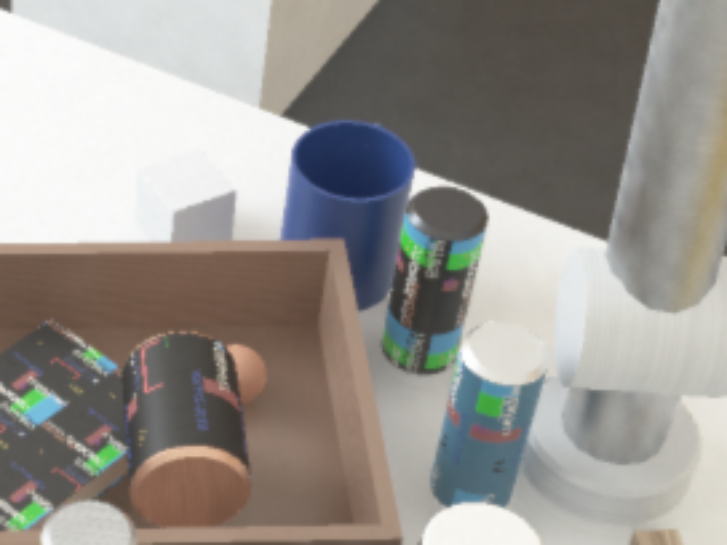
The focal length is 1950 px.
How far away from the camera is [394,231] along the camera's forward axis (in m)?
1.370

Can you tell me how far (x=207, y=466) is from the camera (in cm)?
115.8

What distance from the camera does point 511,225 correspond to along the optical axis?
1493 mm

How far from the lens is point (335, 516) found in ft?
4.142

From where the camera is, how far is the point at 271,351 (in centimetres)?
136.3

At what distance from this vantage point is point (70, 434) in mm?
1251

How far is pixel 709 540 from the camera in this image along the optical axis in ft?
4.244

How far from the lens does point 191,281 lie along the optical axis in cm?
134.0

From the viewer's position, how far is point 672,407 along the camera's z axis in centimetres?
126.3
